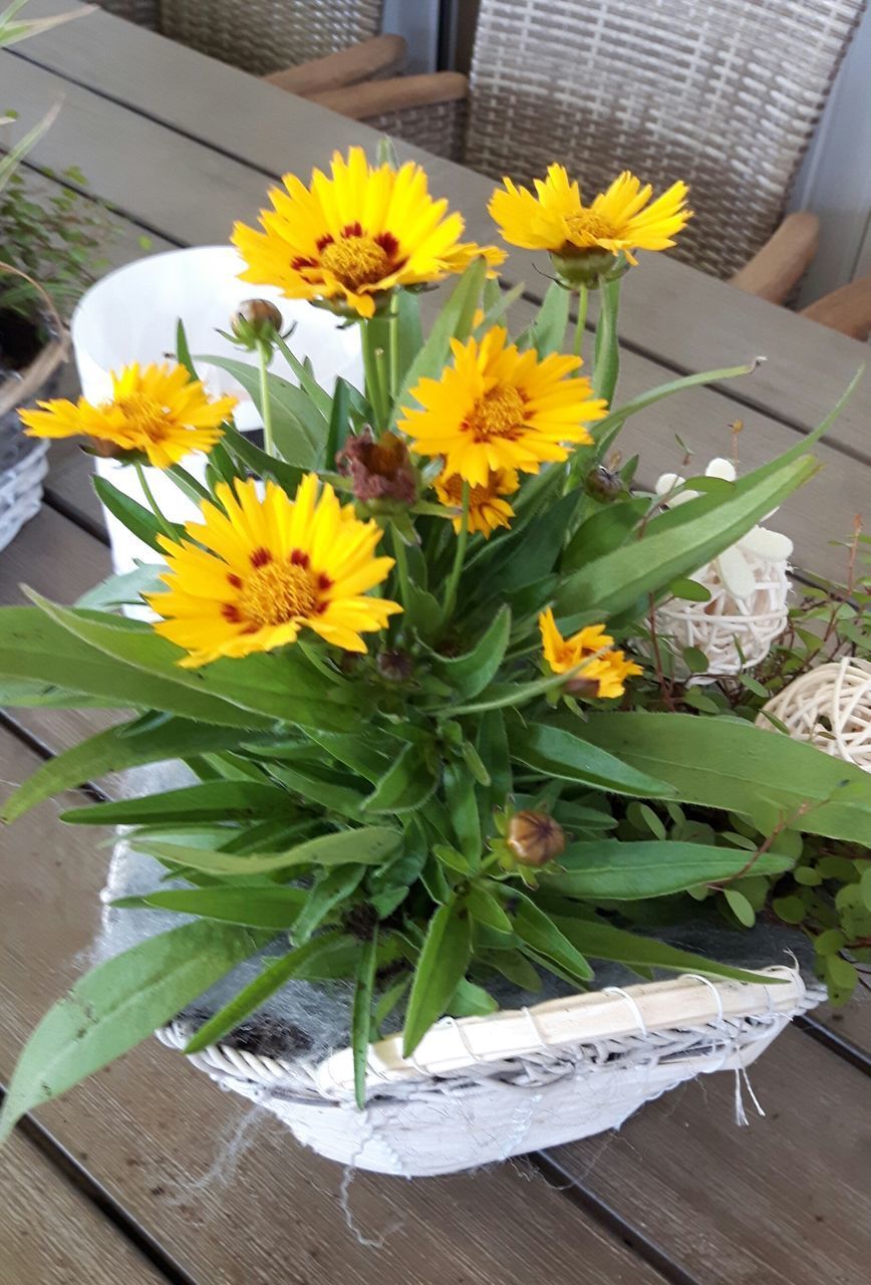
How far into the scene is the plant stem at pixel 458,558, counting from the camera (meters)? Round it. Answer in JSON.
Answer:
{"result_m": 0.52}
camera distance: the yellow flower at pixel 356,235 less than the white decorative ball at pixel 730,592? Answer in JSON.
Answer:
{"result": true}
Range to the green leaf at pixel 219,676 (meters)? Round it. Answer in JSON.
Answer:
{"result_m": 0.52}
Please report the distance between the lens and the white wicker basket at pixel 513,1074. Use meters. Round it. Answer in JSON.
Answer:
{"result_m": 0.55}
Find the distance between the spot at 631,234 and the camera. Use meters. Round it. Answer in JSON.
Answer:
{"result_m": 0.55}
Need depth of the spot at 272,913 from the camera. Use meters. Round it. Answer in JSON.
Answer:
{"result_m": 0.57}
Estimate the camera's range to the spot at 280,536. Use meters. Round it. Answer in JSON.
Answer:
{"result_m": 0.47}
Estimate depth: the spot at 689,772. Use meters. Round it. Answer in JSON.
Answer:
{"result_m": 0.56}
